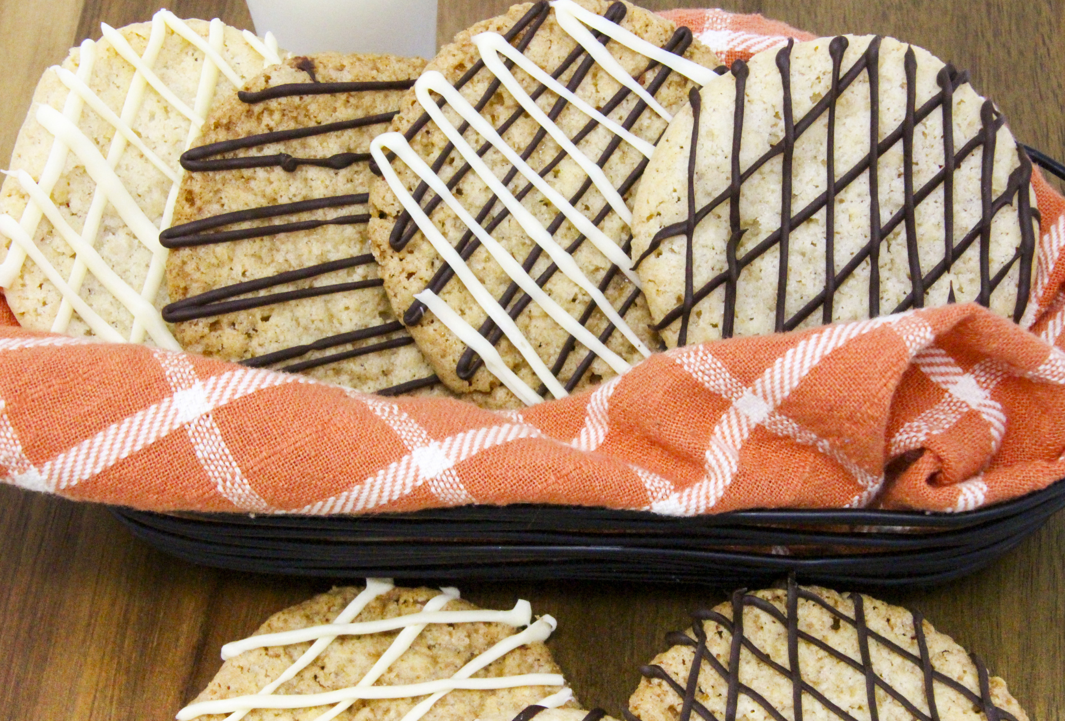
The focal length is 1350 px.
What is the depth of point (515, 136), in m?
0.265
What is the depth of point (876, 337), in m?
0.221
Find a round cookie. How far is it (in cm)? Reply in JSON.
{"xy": [834, 211], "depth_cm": 24.8}
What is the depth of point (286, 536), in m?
0.237
